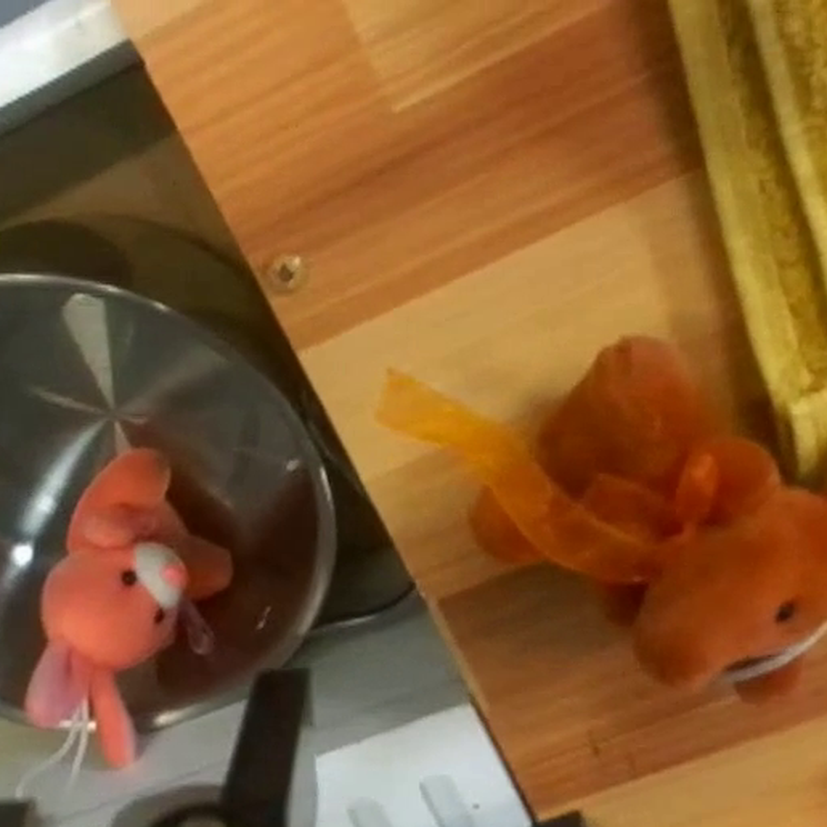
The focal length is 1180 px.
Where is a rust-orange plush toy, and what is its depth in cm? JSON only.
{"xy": [647, 500], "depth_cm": 20.0}
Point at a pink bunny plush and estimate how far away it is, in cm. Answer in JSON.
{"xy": [134, 572], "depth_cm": 31.5}
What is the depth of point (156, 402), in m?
0.316
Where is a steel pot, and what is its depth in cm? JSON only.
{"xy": [5, 374], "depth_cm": 31.5}
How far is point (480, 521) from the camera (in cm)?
22.7
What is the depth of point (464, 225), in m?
0.216
